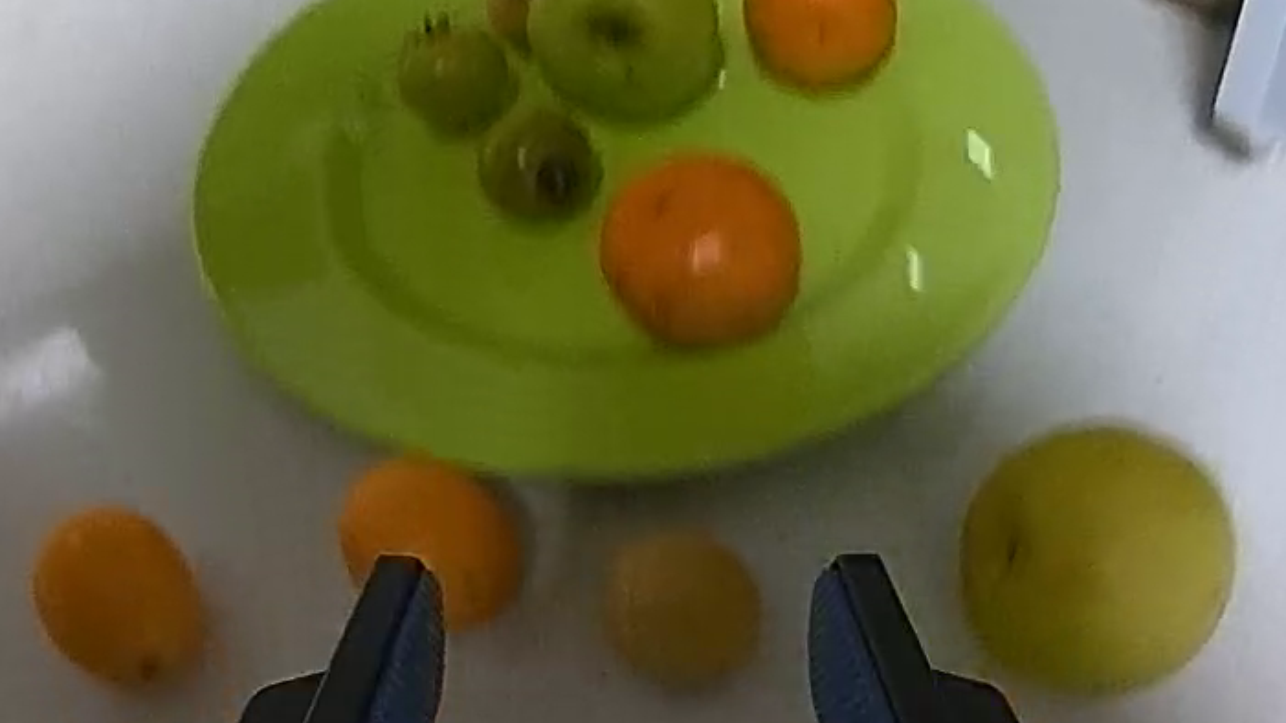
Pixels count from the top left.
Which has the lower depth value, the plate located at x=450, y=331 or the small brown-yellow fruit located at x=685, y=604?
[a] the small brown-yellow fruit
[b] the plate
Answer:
a
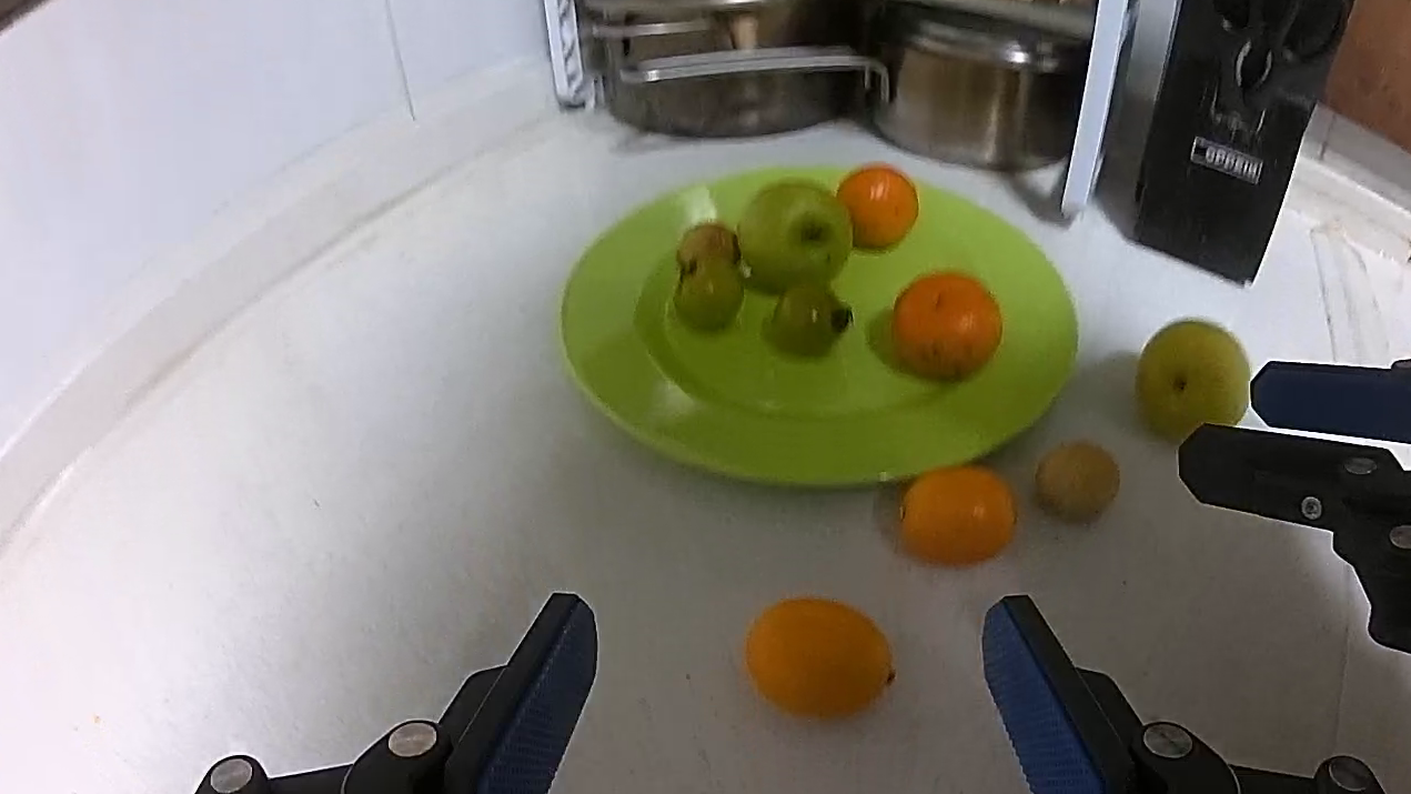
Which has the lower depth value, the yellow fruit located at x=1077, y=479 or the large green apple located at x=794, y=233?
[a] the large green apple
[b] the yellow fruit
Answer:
b
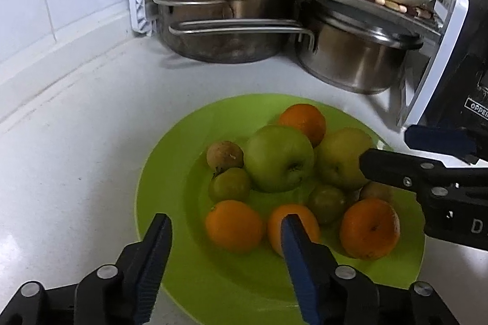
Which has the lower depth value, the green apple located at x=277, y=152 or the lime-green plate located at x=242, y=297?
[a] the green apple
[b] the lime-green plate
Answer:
b
